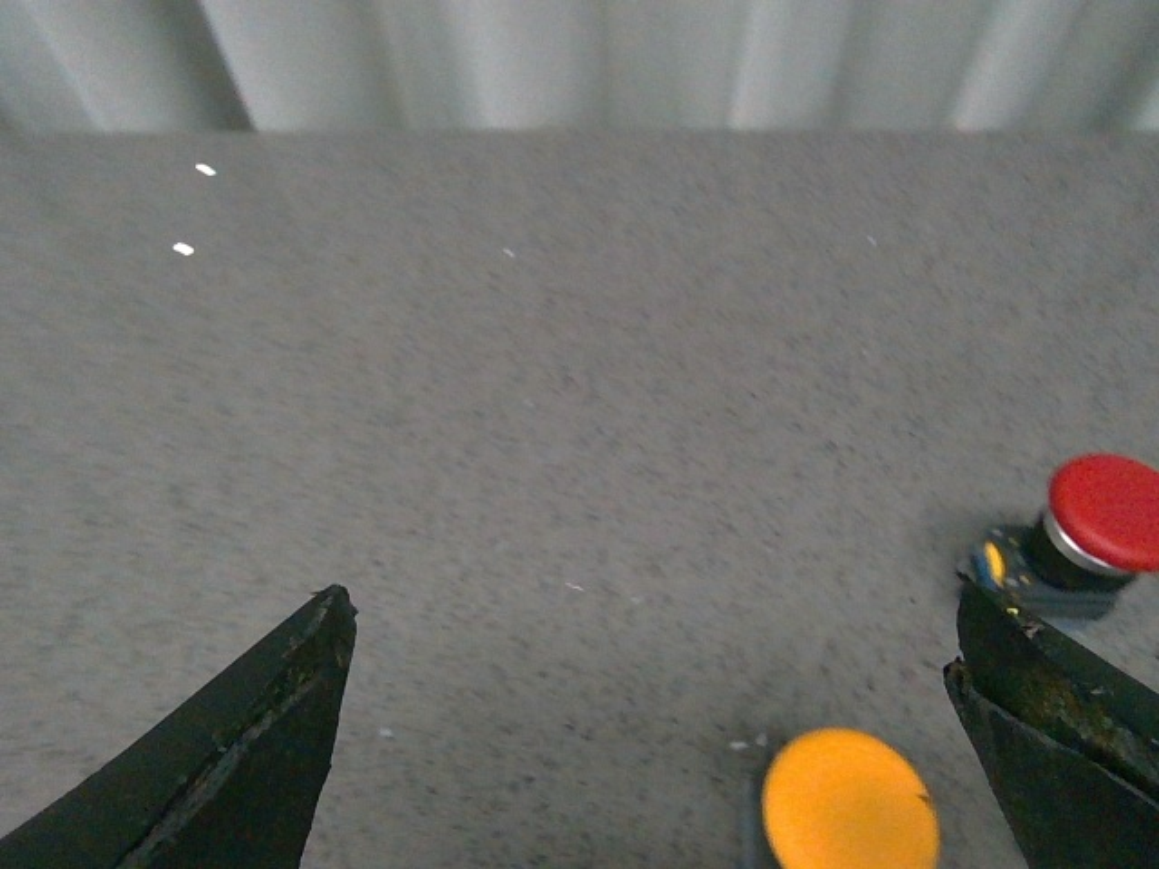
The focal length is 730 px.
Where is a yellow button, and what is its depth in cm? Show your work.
Pixel: (846, 804)
Endpoints: (763, 798), (929, 798)
Size in the image = 929 − 763 = 166 px
True size ≈ 3.8 cm
Distance from the camera = focal length × true size ÷ size in the image = 730 × 3.8 ÷ 166 = 16.7 cm
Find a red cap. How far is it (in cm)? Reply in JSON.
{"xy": [1105, 496], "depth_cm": 20.8}
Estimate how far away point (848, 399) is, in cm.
33.3
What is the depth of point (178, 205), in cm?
44.5
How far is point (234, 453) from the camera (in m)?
0.325
